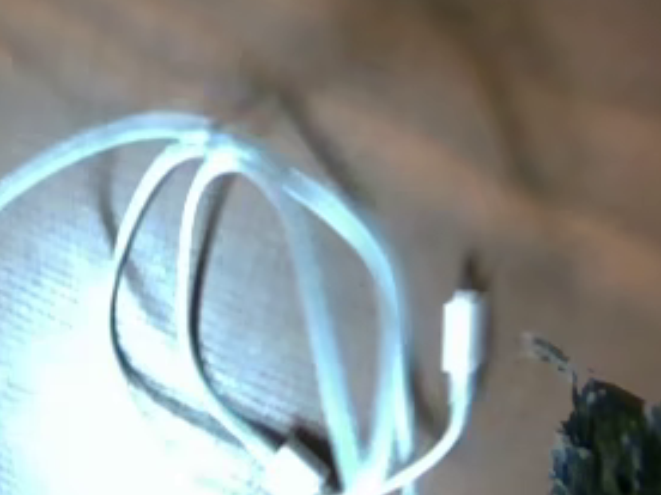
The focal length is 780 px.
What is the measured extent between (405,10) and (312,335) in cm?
8.6

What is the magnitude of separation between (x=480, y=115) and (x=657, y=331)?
6.5 cm

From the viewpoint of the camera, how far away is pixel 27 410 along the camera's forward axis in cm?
22.6

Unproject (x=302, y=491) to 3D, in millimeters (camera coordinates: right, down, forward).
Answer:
(-9, 66, 222)

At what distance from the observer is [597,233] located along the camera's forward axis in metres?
0.20

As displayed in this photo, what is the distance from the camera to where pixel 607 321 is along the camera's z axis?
0.668ft

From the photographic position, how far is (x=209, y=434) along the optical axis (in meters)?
0.22

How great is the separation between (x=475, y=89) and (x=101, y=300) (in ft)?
0.37

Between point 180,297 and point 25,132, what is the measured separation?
6.3 centimetres

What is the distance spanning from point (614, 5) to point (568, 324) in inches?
2.94

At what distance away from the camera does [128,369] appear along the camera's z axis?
21.9cm

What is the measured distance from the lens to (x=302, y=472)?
0.22m

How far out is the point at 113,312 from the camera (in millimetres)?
215

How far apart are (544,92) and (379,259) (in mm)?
55

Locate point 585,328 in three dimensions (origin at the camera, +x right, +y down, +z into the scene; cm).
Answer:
(5.9, 1.9, 20.4)

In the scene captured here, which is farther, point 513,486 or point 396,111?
point 513,486

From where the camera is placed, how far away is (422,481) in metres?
0.22

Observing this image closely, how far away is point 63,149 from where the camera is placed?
0.668 ft

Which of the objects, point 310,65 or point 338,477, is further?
point 338,477

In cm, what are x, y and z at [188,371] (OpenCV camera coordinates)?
(-4.0, 3.5, 21.7)

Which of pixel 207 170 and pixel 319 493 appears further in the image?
pixel 319 493
